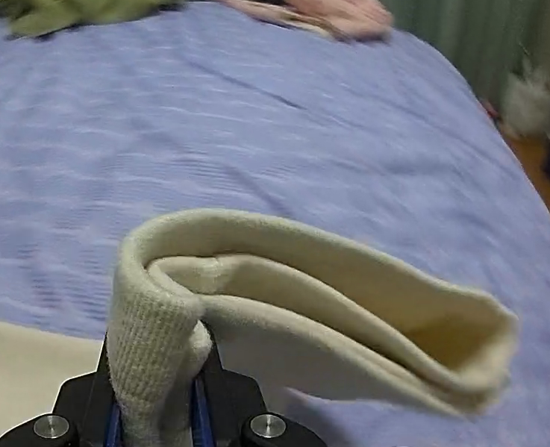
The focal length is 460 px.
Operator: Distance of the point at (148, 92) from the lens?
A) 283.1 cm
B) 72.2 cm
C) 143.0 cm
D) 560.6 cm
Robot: B
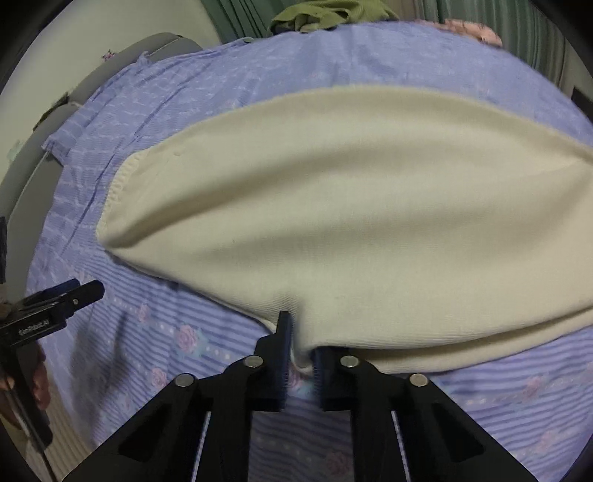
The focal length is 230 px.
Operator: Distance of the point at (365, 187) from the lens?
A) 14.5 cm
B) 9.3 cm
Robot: A
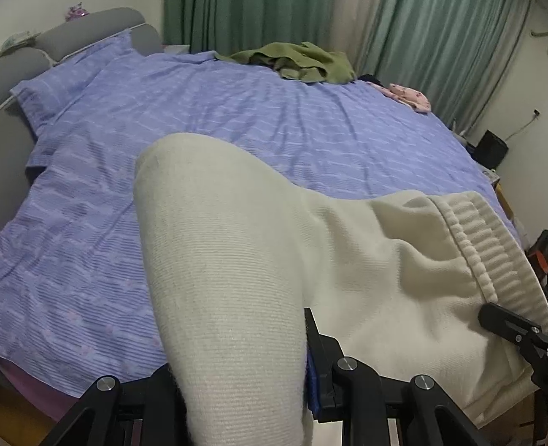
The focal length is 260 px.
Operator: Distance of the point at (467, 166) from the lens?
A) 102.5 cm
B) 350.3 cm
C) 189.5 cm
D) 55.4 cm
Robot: A
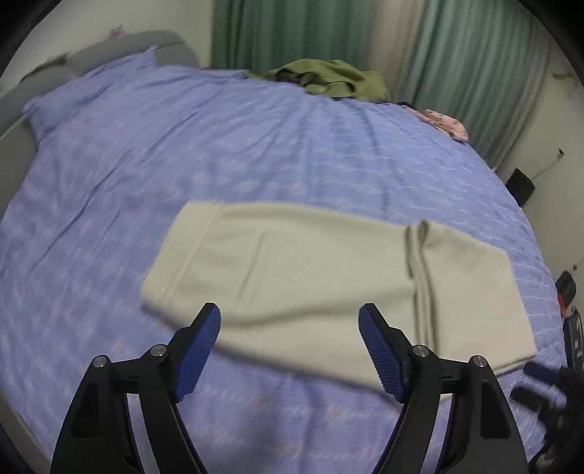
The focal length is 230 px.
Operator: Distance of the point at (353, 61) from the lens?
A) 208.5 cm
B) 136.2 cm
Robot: B
